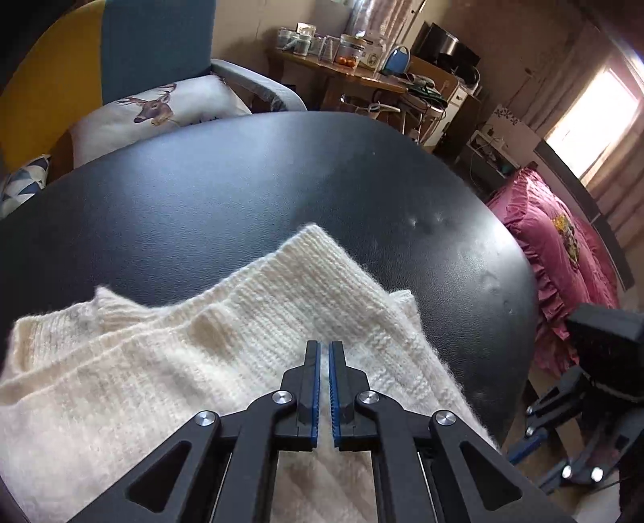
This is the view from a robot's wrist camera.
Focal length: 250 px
Question: Which one is more in the foreground, the point at (376, 374) or the point at (151, 285)?
Answer: point at (376, 374)

Question: In this photo, does the sweater near (250, 354) lie less than 2 in from the point the shot was taken from? (yes/no)
Answer: no

Question: what depth is the table near (242, 185) at
Use inches. No need to be exact.
Answer: 9

